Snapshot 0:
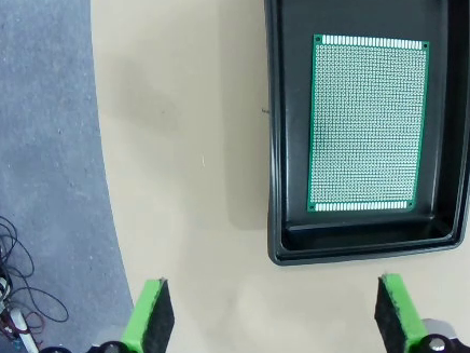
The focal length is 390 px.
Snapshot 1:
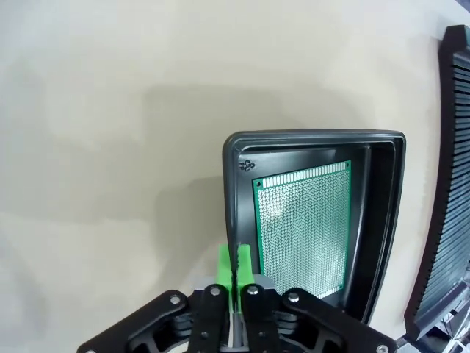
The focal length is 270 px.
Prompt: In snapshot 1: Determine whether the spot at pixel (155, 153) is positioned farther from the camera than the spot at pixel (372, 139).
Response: yes

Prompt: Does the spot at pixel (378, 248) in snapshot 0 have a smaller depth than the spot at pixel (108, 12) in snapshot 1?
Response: no

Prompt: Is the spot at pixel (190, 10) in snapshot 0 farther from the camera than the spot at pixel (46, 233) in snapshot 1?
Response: yes

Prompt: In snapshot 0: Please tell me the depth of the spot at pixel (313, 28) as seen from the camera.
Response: 22.6 centimeters

